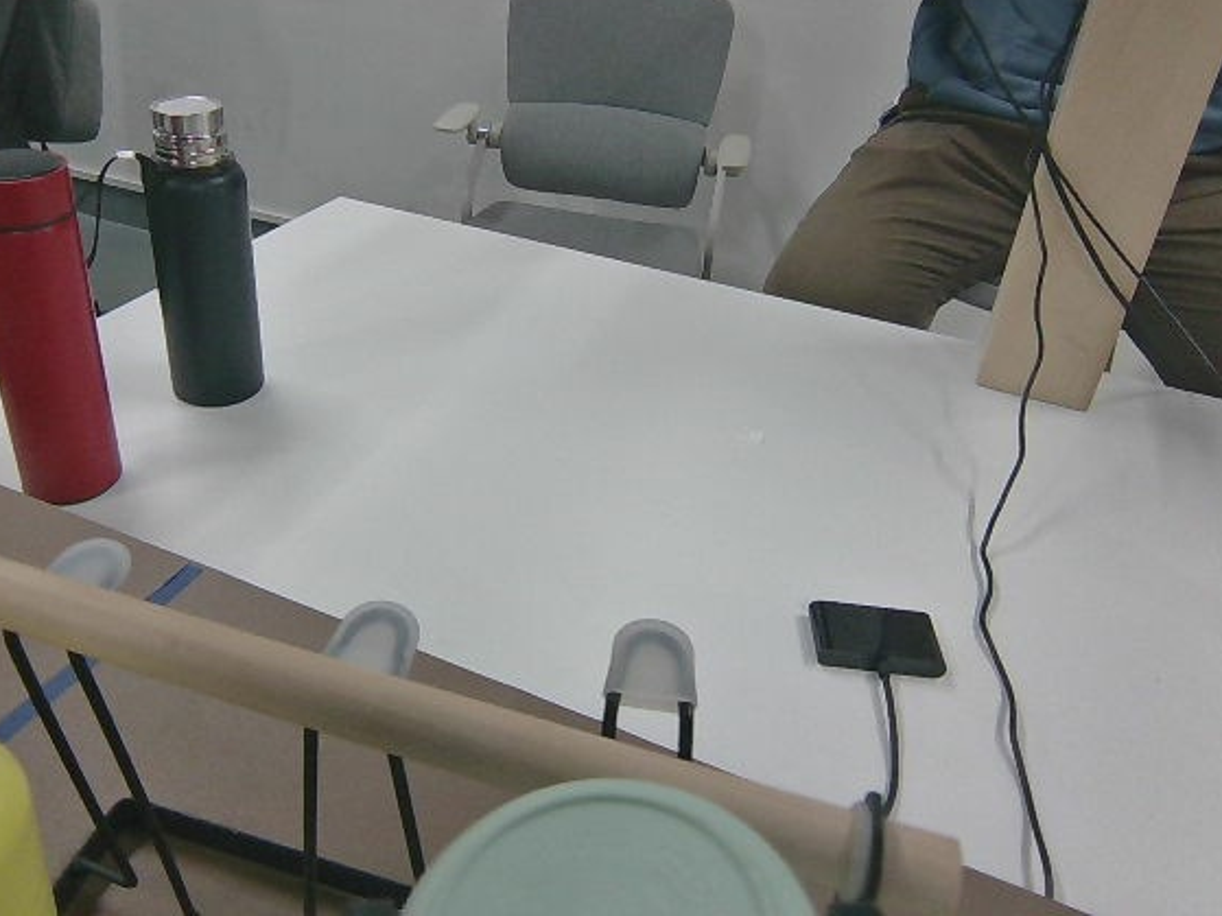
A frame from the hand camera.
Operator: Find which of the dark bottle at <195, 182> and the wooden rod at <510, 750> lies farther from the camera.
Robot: dark bottle
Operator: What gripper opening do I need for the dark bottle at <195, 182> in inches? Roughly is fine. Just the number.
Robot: 3
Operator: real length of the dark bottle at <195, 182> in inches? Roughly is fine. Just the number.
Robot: 9
